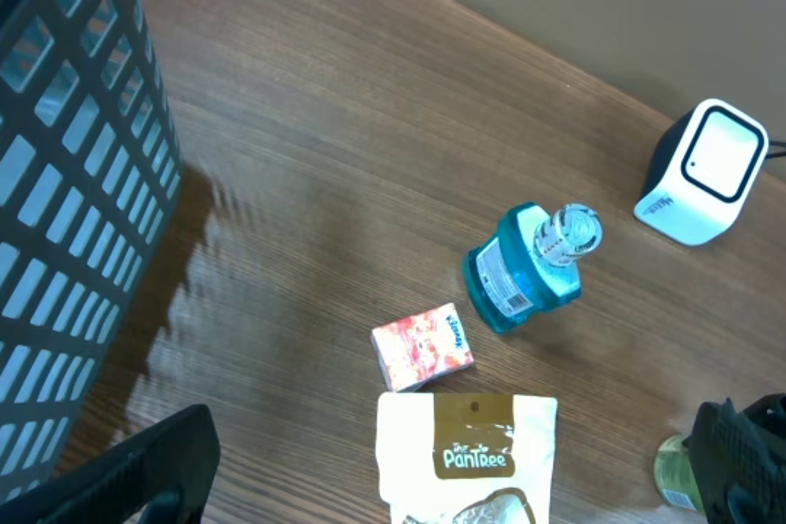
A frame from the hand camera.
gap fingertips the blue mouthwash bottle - 0.231 m
